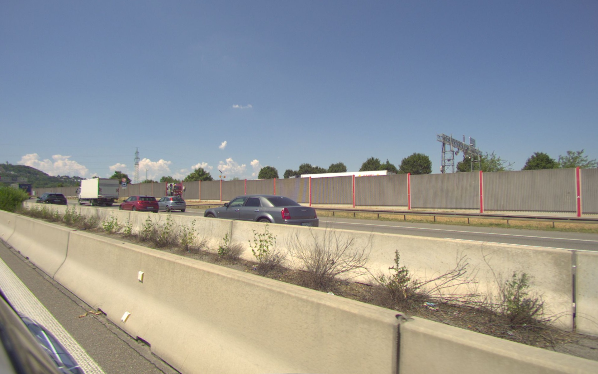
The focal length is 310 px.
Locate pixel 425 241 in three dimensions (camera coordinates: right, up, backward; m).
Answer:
(4.52, -1.86, -10.70)

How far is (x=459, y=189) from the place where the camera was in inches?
1047

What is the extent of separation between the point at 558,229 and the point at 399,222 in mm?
8282

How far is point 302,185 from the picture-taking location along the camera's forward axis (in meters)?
38.0

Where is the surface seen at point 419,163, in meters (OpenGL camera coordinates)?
(30.90, 5.36, -76.81)

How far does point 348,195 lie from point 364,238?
75.1 ft

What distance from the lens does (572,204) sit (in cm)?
2185

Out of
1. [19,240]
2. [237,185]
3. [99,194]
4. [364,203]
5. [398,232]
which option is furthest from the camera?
[237,185]

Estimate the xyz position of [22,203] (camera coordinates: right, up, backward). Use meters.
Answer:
(-22.29, -1.43, -25.50)

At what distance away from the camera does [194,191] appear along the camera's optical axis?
5389 cm

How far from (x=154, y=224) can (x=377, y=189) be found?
995 inches

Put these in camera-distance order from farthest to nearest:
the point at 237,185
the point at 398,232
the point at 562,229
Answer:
the point at 237,185 > the point at 562,229 > the point at 398,232

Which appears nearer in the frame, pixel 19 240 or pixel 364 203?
pixel 19 240

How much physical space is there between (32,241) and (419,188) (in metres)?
27.9

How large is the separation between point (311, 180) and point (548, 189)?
860 inches

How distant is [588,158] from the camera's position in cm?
4387

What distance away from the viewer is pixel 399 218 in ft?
82.6

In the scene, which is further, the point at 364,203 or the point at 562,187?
the point at 364,203

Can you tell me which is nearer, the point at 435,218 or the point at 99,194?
the point at 435,218

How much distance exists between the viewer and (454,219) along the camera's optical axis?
2297 cm

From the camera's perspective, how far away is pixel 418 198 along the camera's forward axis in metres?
28.8

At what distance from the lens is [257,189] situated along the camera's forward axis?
43399 millimetres

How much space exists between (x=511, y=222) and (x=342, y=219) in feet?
56.0
